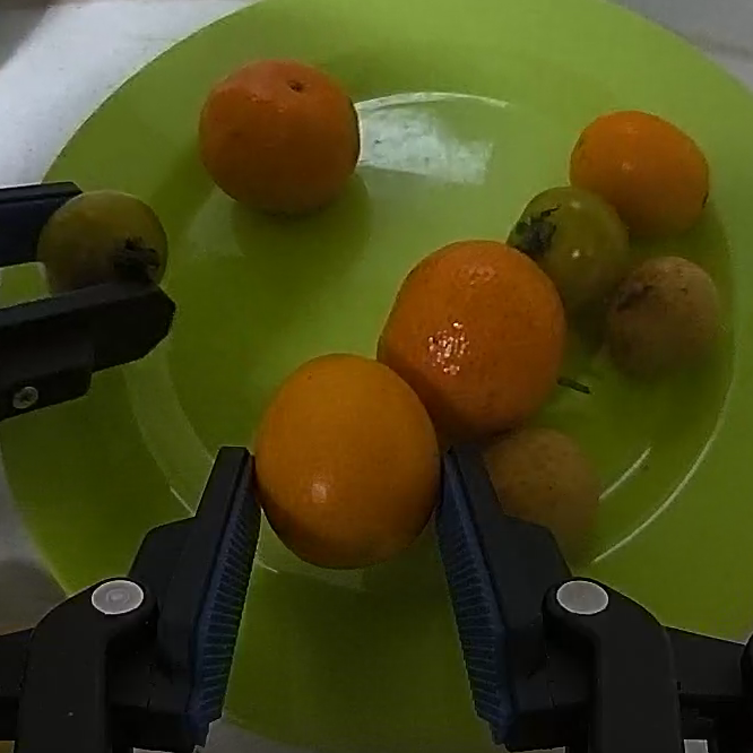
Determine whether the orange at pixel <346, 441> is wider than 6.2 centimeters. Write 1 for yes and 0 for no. 0
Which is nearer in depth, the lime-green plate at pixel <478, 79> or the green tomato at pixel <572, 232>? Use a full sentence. Of the lime-green plate at pixel <478, 79> and the green tomato at pixel <572, 232>, the shallower in depth is the green tomato.
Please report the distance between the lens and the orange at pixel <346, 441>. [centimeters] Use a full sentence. The distance between the lens and the orange at pixel <346, 441> is 10.7 centimeters.
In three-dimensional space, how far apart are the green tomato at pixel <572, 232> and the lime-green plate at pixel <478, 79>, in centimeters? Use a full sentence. Between the green tomato at pixel <572, 232> and the lime-green plate at pixel <478, 79>, the distance is 7.6 centimeters.
